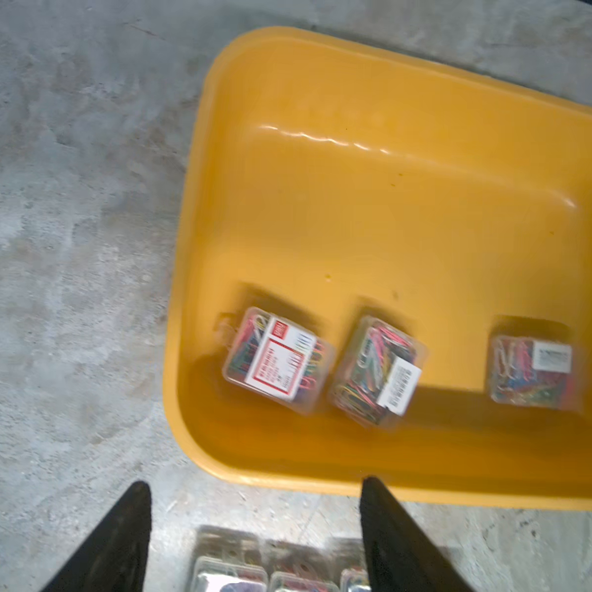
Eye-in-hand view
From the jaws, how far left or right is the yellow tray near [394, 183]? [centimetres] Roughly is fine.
12 centimetres right
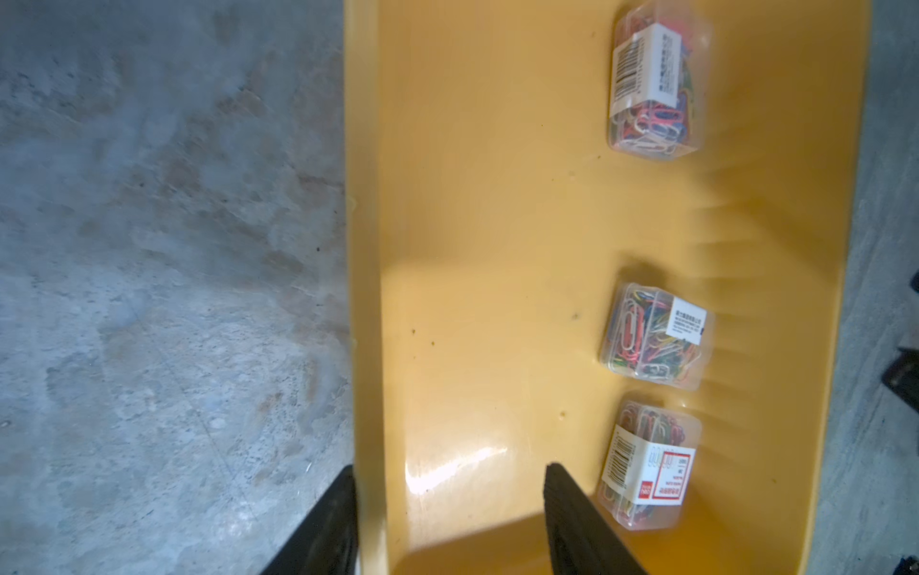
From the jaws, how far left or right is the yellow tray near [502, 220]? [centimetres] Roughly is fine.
3 centimetres right
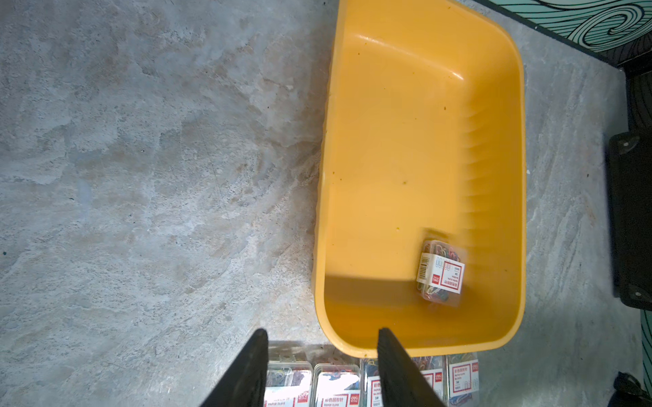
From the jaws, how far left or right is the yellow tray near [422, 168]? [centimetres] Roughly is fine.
14 centimetres right
